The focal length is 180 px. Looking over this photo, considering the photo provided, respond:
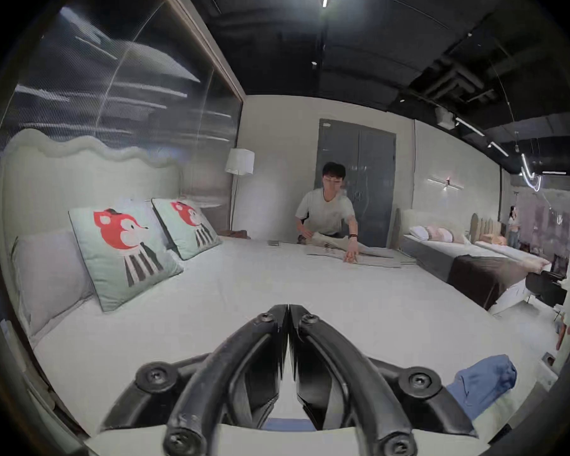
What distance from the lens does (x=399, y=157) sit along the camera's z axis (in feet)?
8.776

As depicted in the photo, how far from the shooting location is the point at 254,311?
52.1 centimetres

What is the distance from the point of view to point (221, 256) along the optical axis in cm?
97.7

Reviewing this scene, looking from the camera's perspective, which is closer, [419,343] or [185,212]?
[419,343]

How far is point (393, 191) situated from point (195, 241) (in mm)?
3142

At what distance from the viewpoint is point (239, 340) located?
0.069 m

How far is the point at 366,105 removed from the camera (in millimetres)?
2581

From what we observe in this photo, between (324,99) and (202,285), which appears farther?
(324,99)

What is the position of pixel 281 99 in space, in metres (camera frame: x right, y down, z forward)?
(-0.087, -2.273, 2.670)

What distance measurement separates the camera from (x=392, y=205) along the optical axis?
282.1 centimetres

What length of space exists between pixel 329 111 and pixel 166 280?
3.274 metres

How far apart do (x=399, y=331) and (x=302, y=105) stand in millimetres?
3331

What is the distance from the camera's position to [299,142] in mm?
2774

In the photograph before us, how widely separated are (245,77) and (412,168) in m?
3.599

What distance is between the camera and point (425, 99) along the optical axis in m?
1.753

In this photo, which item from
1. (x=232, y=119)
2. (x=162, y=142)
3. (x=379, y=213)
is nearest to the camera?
(x=162, y=142)

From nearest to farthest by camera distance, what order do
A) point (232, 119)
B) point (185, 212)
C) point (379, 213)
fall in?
point (185, 212) < point (232, 119) < point (379, 213)

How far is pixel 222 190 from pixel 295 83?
2.359 metres

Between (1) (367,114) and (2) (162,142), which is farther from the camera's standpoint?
(1) (367,114)

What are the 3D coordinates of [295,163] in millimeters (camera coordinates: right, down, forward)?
(163, -1053, 2829)

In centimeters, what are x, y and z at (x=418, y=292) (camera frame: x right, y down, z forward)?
(61.8, 30.2, 65.0)

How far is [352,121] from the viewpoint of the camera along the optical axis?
264.5cm

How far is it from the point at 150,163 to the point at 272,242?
1.149m
